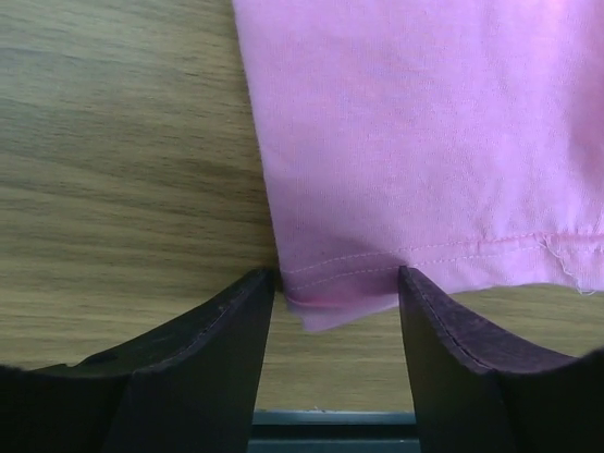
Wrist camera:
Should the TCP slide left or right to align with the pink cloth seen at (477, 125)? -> Right
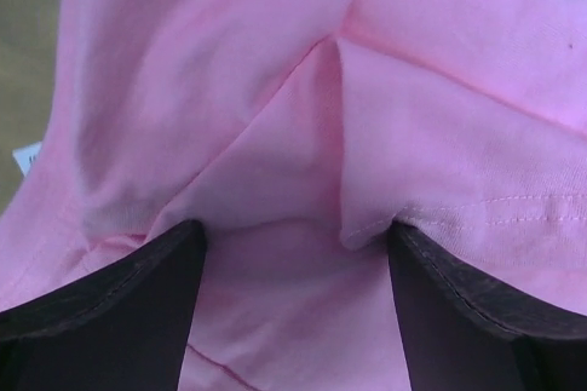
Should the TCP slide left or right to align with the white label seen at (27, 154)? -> Left
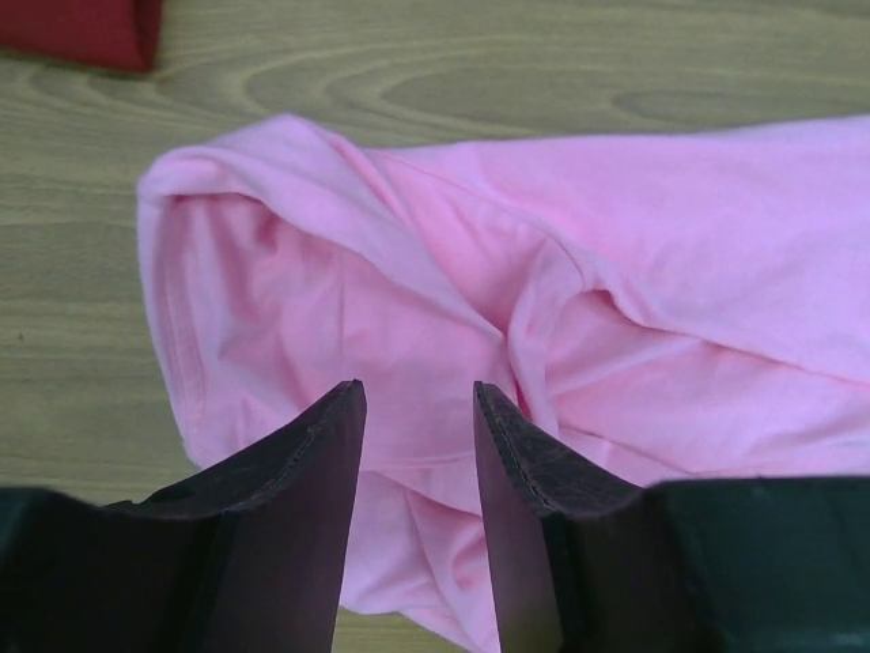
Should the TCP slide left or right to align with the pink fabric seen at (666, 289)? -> Right
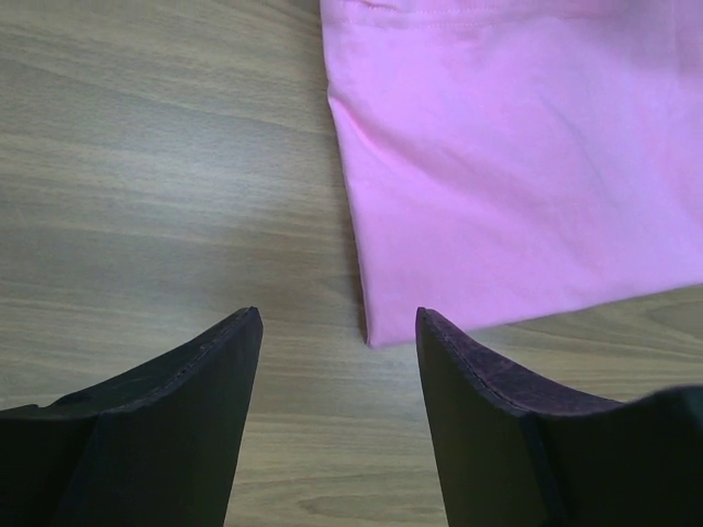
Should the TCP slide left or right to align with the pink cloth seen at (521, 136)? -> Right
